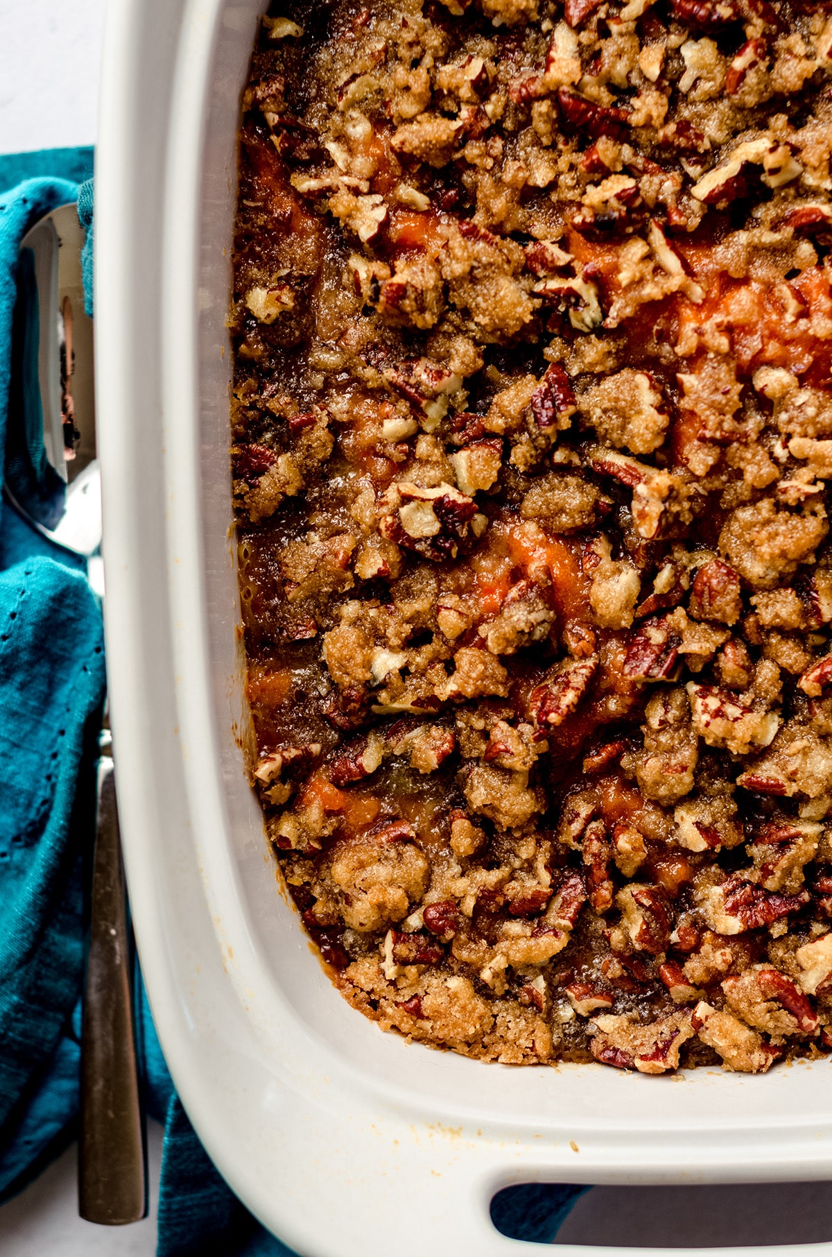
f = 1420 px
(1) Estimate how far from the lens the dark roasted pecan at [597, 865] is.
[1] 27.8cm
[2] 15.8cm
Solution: [1] 27.8cm
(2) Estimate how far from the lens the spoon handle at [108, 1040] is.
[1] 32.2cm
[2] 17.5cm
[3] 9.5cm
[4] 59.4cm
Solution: [1] 32.2cm
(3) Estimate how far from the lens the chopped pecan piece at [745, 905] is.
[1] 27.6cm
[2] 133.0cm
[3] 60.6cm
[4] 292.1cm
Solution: [1] 27.6cm
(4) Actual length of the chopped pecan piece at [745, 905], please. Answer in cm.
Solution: 2.1cm.
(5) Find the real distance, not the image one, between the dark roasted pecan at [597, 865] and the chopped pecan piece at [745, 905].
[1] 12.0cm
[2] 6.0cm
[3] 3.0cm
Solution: [3] 3.0cm
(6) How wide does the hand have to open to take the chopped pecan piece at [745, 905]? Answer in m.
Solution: 0.011m.
